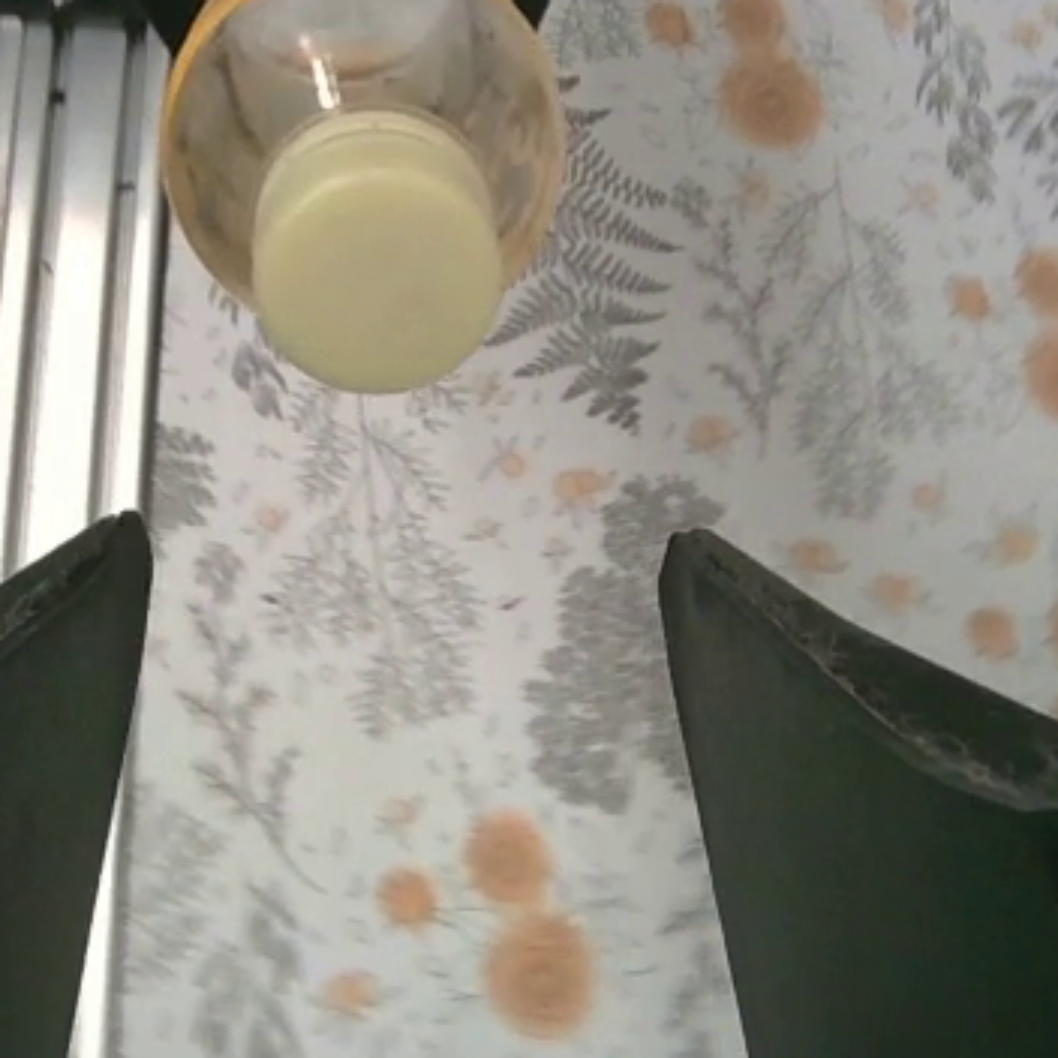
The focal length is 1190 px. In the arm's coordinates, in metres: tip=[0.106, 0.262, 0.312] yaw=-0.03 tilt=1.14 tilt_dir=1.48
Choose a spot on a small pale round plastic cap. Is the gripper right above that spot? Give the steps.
Small pale round plastic cap: at (374, 238)
Spot straight below the gripper: (319, 667)
Error right in the image ≈ -0.006 m (measured in the arm's xy plane; from this camera angle, the point appears right of the landing spot)
Error up in the image ≈ 0.032 m
Image right, in the arm's axes = (cos(yaw), sin(yaw)) = (cos(-0.03), sin(-0.03)) = (1.000, -0.030)
Image up, in the arm's axes = (-sin(yaw), cos(yaw)) = (0.030, 1.000)
Move = error right · image right + error up · image up = -0.006 · (1.000, -0.030) + 0.032 · (0.030, 1.000) = (-0.005, 0.032) m
Goal = tip + move = (0.106, 0.262) + (-0.005, 0.032) = (0.101, 0.294) m
Length of the move = √((-0.005)² + 0.032²) = 0.032 m
Lined up (within 0.02 m)? 0.032 ≥ 0.02, so no
